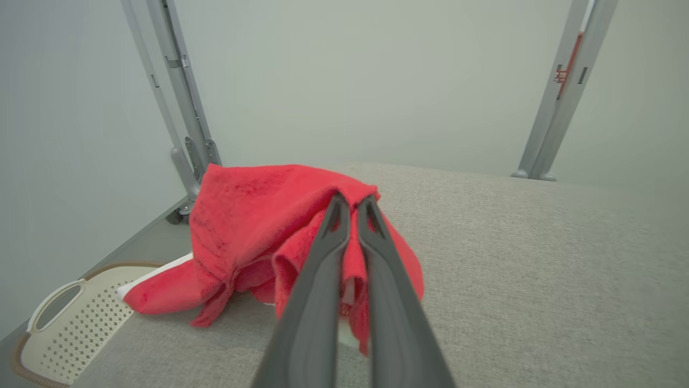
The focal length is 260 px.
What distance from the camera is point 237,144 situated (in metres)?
0.901

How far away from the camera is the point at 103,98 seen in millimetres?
611

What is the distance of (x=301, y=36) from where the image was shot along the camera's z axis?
26.02 inches

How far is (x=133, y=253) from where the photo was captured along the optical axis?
2.437 ft

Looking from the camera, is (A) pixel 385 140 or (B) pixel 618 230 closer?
(B) pixel 618 230

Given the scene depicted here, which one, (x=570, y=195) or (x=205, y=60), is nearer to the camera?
(x=570, y=195)

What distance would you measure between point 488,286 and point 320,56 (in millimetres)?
640

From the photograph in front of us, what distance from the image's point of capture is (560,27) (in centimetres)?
51.1

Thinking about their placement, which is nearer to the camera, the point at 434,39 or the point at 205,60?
the point at 434,39

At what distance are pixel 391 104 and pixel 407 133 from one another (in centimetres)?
9.2

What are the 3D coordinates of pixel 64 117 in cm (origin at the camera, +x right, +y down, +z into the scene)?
(-60.9, -15.1, 54.1)

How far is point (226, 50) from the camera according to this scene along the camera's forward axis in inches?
28.84

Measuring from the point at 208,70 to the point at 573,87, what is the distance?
3.126 feet

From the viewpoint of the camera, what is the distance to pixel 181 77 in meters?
0.804

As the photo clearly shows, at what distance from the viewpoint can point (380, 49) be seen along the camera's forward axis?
0.628 m

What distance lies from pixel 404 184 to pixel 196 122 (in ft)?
2.639

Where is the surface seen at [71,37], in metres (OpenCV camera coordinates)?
(-0.585, -0.320, 0.525)
